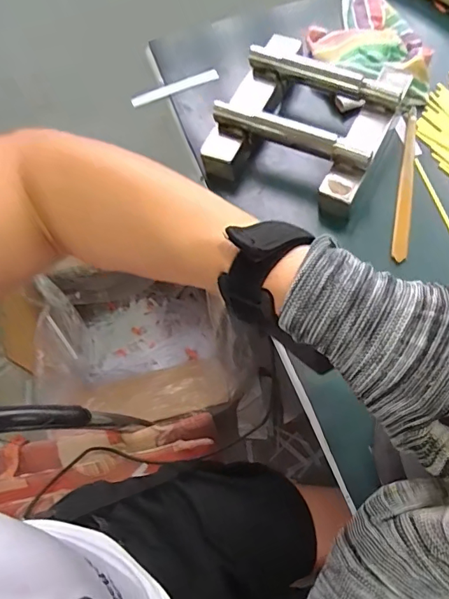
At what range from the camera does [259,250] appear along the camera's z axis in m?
0.22

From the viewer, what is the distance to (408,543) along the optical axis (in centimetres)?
17.7

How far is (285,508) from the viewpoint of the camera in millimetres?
508

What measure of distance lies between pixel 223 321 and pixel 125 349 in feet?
1.02

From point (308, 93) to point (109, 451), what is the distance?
0.53m

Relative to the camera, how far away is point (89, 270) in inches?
38.53

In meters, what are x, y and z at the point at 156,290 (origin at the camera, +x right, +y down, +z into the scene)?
(-0.147, 0.009, 1.126)

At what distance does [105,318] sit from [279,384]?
0.44 metres

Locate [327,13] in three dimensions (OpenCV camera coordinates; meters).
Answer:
(0.150, -0.351, 0.685)

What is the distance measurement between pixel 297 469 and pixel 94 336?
573mm

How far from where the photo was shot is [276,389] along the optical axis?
1.10 metres

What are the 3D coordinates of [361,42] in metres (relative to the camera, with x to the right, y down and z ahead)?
(0.178, -0.292, 0.616)

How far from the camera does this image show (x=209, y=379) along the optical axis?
2.804 ft

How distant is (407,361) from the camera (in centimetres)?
18.7

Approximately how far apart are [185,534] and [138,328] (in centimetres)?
65.9

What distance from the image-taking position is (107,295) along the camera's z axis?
103.5 cm

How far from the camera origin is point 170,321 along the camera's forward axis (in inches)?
42.77
